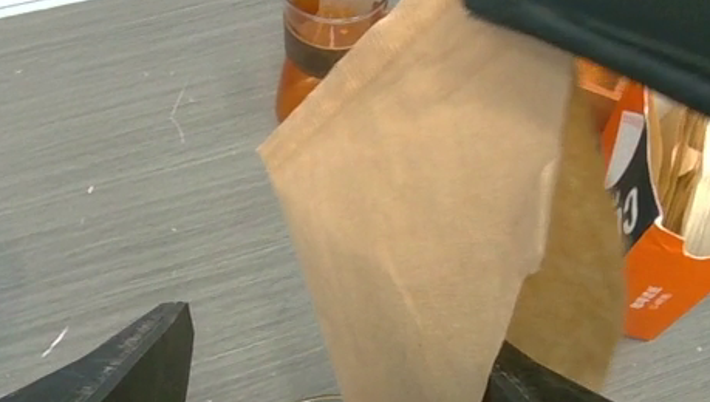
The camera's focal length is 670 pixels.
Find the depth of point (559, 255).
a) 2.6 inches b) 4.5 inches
b) 4.5 inches
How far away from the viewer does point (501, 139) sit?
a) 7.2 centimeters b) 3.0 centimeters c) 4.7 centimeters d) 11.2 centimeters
d) 11.2 centimeters
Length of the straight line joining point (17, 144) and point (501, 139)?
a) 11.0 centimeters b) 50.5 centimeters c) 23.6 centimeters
b) 50.5 centimeters
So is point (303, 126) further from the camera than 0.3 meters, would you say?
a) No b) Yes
a) No
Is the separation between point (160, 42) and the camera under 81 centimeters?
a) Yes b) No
a) Yes
